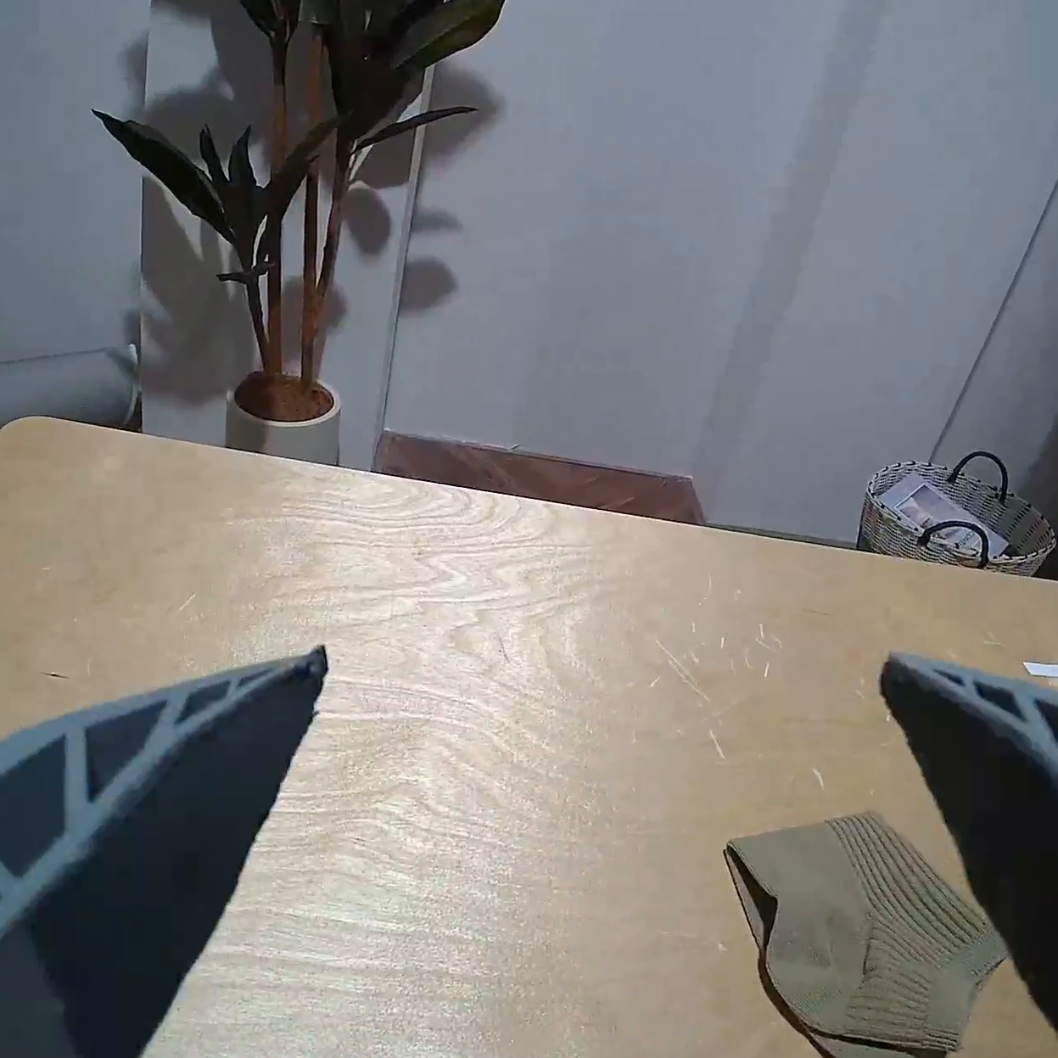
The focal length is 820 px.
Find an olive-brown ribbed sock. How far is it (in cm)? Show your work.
Pixel: (877, 954)
Edge pixels: (752, 836), (960, 1037)
Span in the image = √((960 - 752)² + (1037 - 836)²) = 289 px
Physical span ≈ 10.9 cm
Depth = focal length · physical span / span in the image = 820 · 10.9 / 289 = 30.9 cm
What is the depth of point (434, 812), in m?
0.326
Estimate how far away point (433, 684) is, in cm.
38.3
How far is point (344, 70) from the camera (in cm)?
131.9
